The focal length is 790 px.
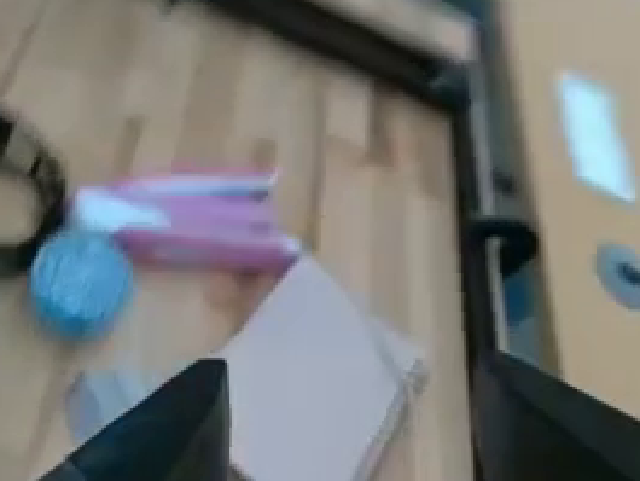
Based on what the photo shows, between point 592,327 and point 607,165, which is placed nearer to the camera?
point 592,327

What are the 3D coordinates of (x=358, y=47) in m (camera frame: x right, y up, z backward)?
(0.036, 0.186, -0.770)

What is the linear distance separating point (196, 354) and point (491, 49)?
537 millimetres

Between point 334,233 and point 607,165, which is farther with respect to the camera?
point 607,165

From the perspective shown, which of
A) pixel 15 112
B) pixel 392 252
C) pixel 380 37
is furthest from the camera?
pixel 380 37

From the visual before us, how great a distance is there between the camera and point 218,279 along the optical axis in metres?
0.573

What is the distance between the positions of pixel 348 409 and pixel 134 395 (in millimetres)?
164

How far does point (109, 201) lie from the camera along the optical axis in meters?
0.523

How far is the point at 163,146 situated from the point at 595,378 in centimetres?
40.0

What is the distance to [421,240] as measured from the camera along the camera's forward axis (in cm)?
70.0

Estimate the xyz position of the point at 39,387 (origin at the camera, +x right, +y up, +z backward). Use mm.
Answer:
(-170, -89, -468)

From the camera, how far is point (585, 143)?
2.746ft

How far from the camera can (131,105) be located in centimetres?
62.7

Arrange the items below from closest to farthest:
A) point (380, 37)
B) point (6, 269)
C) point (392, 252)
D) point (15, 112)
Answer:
point (6, 269)
point (15, 112)
point (392, 252)
point (380, 37)

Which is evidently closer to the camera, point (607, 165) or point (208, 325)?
point (208, 325)

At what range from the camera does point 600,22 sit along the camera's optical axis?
1008mm

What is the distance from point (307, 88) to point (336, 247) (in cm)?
18.2

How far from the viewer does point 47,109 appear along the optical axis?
58.5 centimetres

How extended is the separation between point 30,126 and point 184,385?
521 mm

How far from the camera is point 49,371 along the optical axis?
1.565 feet

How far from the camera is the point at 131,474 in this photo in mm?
70

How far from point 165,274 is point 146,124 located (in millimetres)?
137

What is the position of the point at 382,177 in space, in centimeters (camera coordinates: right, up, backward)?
(5.6, 5.7, -72.3)
